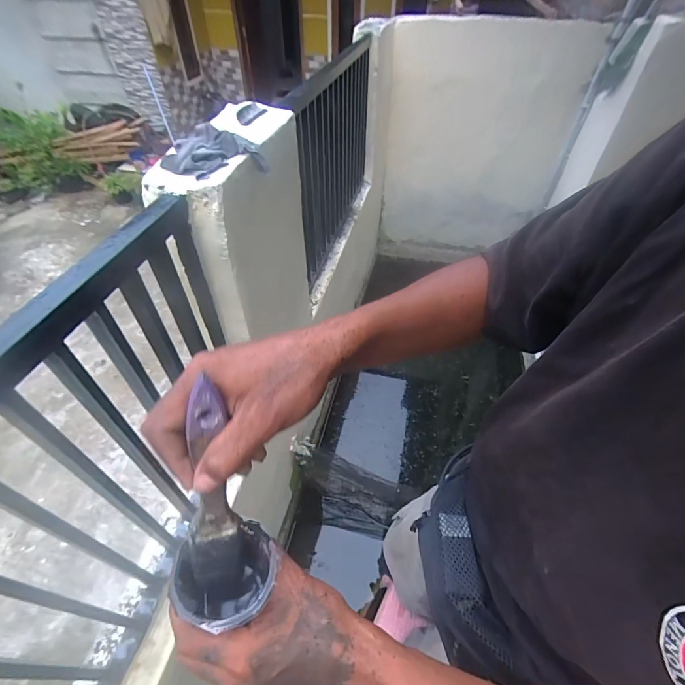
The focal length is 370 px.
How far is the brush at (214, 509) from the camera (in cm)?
23.5
